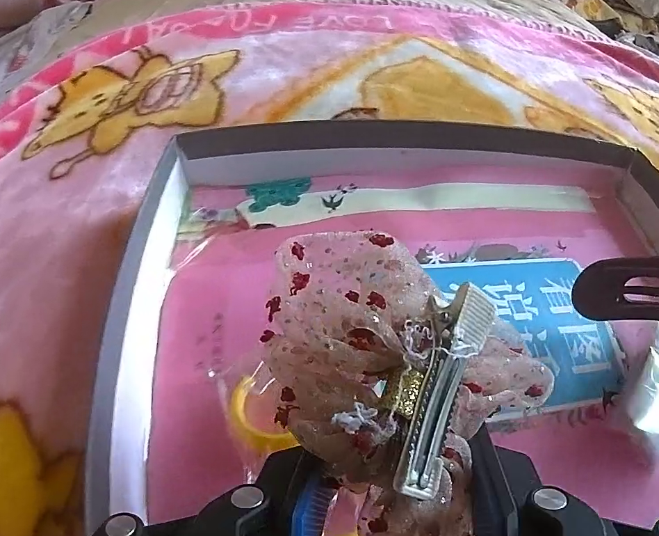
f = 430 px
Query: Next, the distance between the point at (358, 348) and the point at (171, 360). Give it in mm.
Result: 116mm
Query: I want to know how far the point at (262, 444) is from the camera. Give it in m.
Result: 0.14m
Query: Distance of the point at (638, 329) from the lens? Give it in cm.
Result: 18cm
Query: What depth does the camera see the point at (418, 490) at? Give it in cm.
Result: 7cm
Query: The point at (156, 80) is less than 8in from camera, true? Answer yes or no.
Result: no
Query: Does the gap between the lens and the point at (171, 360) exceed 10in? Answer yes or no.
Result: no
